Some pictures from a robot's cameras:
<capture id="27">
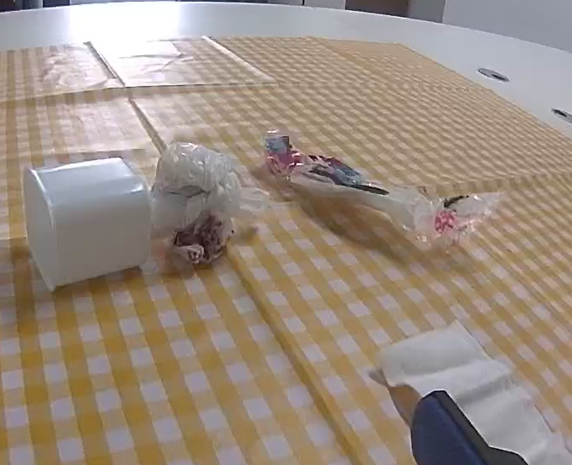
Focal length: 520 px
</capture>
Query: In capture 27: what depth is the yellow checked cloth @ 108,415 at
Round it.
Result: The yellow checked cloth @ 108,415 sits about 8 inches away.
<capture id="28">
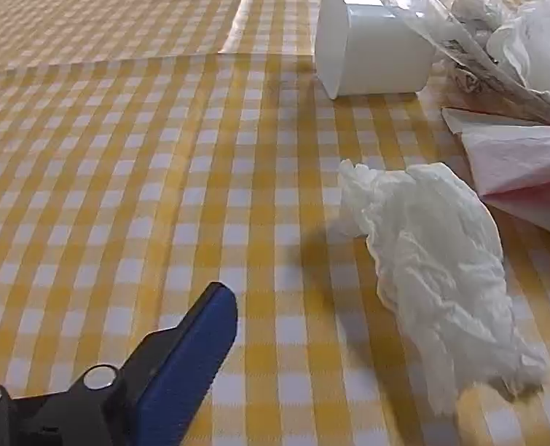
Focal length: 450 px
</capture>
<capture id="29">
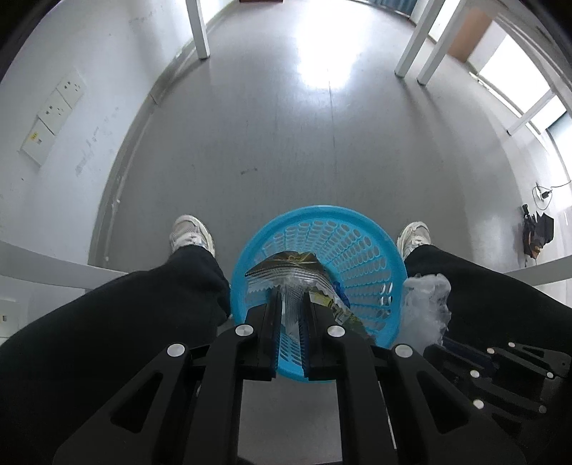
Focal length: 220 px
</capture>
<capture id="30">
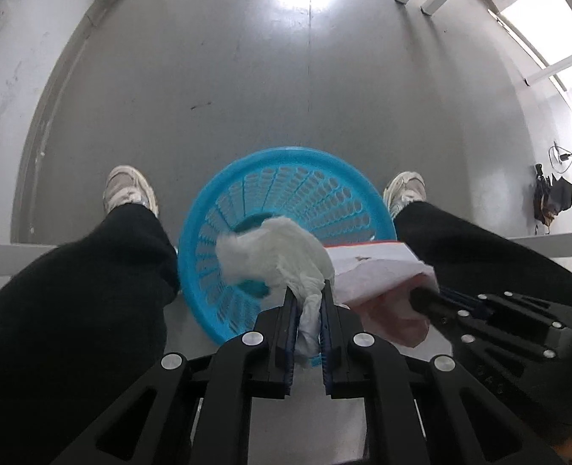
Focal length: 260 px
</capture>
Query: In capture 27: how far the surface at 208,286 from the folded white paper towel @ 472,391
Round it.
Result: Around 6 inches, point to point.
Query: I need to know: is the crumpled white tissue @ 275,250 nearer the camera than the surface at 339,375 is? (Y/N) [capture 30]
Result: N
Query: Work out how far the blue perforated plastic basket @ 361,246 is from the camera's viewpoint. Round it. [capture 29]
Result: The depth is 15 inches.
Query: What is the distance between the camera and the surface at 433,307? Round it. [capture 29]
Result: 7 inches, roughly.
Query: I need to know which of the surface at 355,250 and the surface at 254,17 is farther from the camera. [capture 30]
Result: The surface at 254,17 is farther.
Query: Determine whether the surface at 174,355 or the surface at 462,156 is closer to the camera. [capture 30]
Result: The surface at 174,355 is nearer the lens.
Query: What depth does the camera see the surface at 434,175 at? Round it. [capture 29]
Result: Estimated at 26 inches.
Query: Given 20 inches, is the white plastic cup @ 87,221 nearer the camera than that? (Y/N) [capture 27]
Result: Y
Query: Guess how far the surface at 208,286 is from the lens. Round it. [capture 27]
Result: It's about 12 inches away.
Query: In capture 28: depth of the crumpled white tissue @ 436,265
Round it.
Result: Approximately 5 inches.
